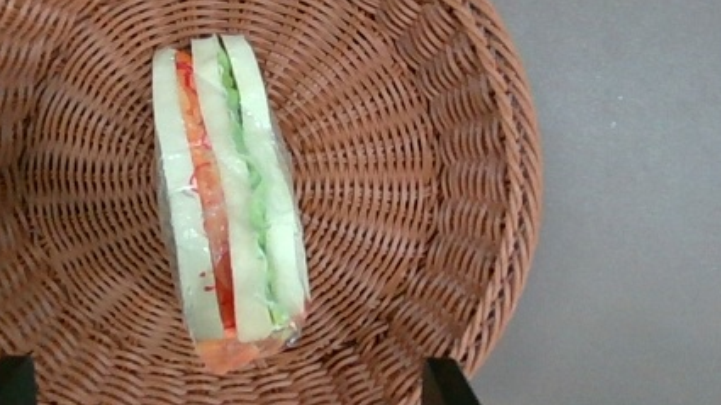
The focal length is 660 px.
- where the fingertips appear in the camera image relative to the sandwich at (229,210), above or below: Below
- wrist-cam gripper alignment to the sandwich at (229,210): Left: 0.3 inches, then up: 0.7 inches
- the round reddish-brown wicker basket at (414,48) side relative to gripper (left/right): Right
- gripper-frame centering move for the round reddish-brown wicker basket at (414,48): Right: 3.0 inches, then up: 3.1 inches
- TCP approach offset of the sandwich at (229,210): 3.6 inches
